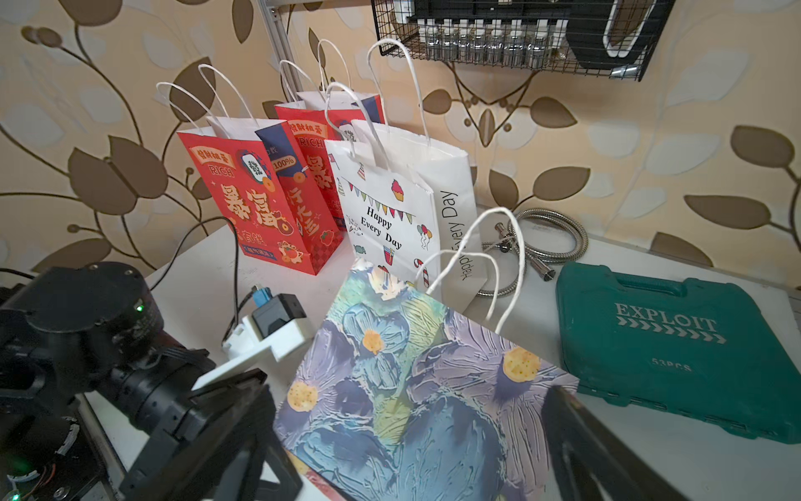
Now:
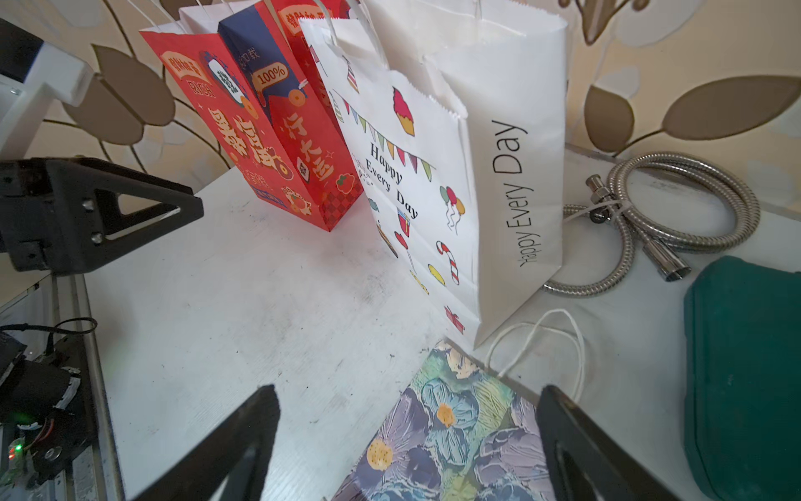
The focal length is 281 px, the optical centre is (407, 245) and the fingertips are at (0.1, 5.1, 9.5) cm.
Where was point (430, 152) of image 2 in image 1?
[412, 208]
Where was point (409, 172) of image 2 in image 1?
[396, 220]
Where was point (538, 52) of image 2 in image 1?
[458, 164]
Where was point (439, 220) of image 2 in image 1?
[416, 244]
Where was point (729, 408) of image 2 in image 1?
[573, 333]
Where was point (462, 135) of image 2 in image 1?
[431, 200]
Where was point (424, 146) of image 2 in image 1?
[408, 206]
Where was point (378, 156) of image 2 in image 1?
[373, 214]
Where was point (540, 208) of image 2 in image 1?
[468, 235]
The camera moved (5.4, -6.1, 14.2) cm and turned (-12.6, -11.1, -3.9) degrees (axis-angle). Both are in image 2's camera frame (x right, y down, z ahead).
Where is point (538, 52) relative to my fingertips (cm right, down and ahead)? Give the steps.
Match in image 1: (458, 164)
Lens distortion: small, but non-square pixels can throw off triangulation
Estimated depth: about 13.2 cm
Right of the camera: about 6.2 cm
Down from the camera: about -8.5 cm
From the fingertips = (right, down, depth) - fingertips = (6.2, -8.5, 13.2) - (0.1, 5.1, 9.5) = (6.1, -13.6, 3.7) cm
Would closing now pinch that exact spot? no
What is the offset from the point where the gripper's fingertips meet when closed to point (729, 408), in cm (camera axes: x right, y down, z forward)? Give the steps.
Match in image 1: (573, 333)
Lens distortion: small
Corrected for the turn = (573, 333) rotated by (12.6, 11.1, 3.9) degrees = (640, 290)
Shift in y = 290 - 408 = -118 px
Pixels from centre = 290 - 245 = 45 px
Depth = (focal length * move down - pixels from centre * move ahead) / shift = (281 * (-6.1) - 45 * 14.2) / (-118) = (-1714.1 - 639) / (-118) = -2353.1 / (-118) = 19.9 cm
Right of the camera: about 22.9 cm
Down from the camera: about 10.8 cm
From the fingertips = (right, down, depth) - fingertips = (22.9, 10.8, 19.9) - (0.1, 5.1, 9.5) = (22.8, 5.7, 10.4) cm
Would closing now pinch that exact spot? no
